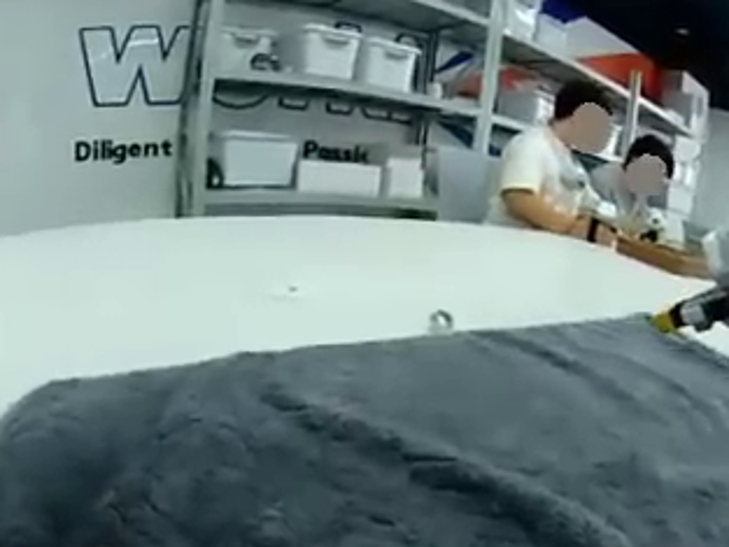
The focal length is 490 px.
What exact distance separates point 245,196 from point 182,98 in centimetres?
76.0

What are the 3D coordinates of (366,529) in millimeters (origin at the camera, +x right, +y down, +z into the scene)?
(1, 103, 180)

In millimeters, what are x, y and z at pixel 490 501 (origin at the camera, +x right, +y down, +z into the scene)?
(59, 103, 205)

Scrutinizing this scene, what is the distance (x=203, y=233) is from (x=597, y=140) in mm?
1544

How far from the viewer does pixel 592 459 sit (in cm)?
24.8

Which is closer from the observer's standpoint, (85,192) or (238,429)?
(238,429)

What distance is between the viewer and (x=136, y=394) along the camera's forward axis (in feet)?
0.878

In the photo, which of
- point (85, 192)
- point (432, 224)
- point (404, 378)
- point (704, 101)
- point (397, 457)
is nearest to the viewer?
point (397, 457)

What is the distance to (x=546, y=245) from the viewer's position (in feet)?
3.880

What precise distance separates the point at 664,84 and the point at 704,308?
17.112 ft

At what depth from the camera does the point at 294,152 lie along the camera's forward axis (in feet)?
8.129

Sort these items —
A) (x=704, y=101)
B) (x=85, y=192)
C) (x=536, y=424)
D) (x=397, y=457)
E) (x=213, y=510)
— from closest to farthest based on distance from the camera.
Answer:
(x=213, y=510)
(x=397, y=457)
(x=536, y=424)
(x=85, y=192)
(x=704, y=101)

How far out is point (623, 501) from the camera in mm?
210

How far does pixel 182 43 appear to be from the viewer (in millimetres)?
2376

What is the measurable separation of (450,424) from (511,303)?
33.0 cm

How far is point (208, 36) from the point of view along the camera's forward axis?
1.859m

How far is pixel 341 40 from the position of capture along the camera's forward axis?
2142 mm

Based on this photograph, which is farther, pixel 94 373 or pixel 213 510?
pixel 94 373

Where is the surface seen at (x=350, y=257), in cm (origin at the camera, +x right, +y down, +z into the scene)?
(-2.0, -2.4, 72.7)

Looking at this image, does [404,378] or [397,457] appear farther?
[404,378]

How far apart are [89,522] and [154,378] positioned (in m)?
0.141

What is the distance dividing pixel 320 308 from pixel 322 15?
273.9 centimetres

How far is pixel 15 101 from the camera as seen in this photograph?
1.959m
